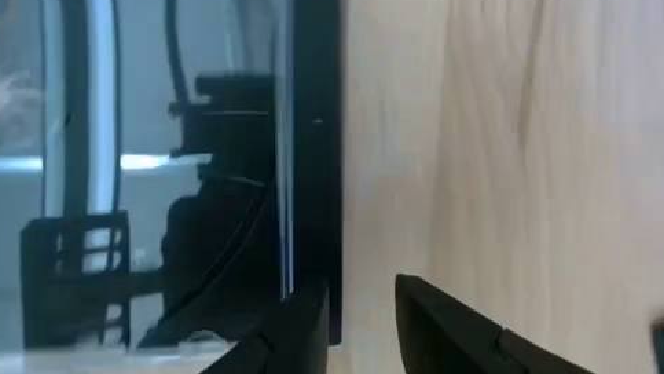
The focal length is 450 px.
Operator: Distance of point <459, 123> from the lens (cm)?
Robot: Approx. 13 centimetres
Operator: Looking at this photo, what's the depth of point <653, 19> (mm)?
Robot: Approx. 142 millimetres
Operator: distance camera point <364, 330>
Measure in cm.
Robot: Approx. 13 centimetres
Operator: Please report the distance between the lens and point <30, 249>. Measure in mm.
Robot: Approx. 107 millimetres
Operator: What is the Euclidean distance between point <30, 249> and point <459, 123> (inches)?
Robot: Approx. 5 inches
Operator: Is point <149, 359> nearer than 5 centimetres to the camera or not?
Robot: No
